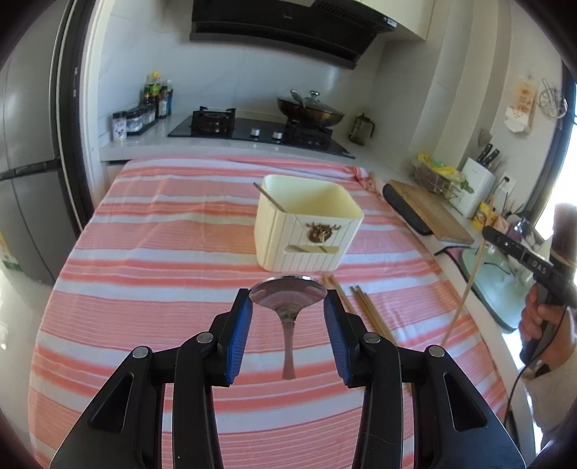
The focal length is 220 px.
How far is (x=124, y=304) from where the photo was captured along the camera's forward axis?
0.257 meters

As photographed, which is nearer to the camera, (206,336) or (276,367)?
(206,336)

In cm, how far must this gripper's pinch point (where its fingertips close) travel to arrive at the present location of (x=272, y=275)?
24.8

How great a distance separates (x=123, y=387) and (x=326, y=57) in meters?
1.303

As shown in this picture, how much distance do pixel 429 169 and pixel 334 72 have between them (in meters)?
0.750

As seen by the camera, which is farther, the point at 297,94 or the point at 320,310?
the point at 297,94

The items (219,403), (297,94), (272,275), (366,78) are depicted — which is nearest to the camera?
(219,403)

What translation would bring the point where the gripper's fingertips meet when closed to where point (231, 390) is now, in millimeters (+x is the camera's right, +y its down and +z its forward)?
(-66, 147, 87)

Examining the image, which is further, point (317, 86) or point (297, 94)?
point (317, 86)

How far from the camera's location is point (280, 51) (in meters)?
0.861

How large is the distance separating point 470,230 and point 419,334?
62.5 cm

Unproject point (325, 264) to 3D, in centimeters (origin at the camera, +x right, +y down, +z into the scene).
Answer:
(7.0, 4.6, 39.3)

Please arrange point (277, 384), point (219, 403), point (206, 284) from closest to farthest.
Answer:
point (219, 403), point (277, 384), point (206, 284)

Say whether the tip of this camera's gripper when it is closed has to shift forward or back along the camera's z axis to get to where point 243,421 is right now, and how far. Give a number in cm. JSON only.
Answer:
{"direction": "forward", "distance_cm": 5.9}

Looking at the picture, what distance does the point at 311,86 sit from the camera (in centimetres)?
102.4

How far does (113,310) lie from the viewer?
0.241 metres

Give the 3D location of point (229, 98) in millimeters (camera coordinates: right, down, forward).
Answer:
(-307, -750, 996)

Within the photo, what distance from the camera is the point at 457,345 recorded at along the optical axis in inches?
12.32

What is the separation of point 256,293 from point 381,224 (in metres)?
0.551

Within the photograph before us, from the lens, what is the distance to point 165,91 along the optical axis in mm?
800

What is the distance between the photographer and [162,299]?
28.5cm

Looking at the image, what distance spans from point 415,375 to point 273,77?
1.286 m

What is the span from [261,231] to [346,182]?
0.507 meters

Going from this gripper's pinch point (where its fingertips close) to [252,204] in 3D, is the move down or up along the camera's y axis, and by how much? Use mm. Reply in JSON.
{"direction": "up", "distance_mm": 115}

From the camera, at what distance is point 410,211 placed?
0.601m

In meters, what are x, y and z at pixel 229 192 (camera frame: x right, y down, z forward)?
(-0.144, -0.115, 0.538)

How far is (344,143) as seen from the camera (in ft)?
3.554
